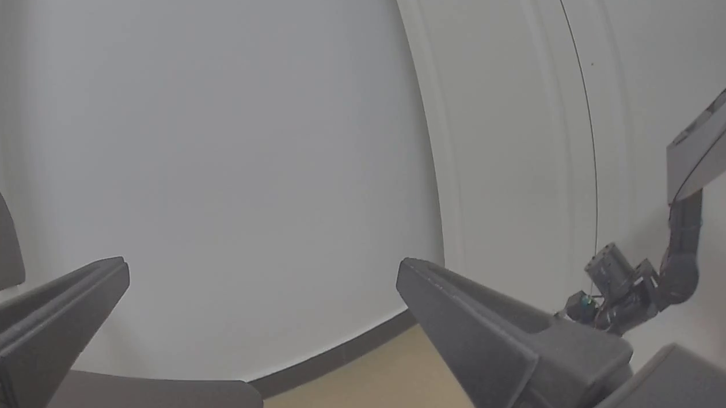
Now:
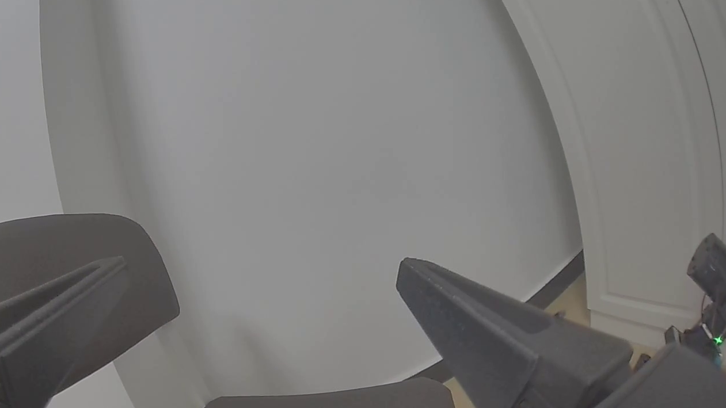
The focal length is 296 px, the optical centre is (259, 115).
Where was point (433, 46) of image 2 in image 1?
[334, 64]
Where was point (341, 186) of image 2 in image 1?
[213, 183]
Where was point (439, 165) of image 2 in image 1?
[315, 178]
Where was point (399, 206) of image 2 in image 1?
[268, 211]
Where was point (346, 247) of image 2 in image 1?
[209, 242]
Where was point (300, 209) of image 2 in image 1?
[168, 199]
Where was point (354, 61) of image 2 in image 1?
[250, 64]
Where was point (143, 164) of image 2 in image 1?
[21, 129]
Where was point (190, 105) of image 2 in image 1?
[78, 78]
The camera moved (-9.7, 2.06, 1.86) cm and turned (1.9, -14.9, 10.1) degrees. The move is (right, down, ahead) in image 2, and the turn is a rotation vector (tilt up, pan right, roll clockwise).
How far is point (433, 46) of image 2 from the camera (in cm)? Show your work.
In image 1: (334, 64)
Lens distortion: too large to triangulate
Depth ≈ 79.7 cm
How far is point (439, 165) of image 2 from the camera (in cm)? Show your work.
In image 1: (315, 178)
Lens distortion: too large to triangulate
Depth ≈ 72.4 cm
